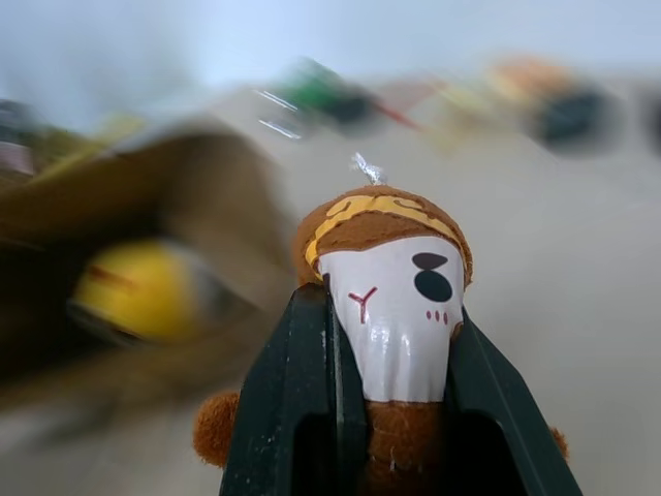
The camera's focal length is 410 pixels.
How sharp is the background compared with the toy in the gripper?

Much blurrier than the toy

closer one? pixel column 566, row 121 / the brown bear at column 387, row 269

The brown bear at column 387, row 269

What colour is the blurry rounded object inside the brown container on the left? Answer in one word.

Yellow

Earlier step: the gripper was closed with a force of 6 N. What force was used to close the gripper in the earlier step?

The gripper was closed with a force of 6 N.

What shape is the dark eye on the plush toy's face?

Oval, nearly round

Checking: how far is pixel column 352, row 277 from my camera right now? In centimeters, please.

7.3 centimeters

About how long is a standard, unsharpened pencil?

About 19 cm

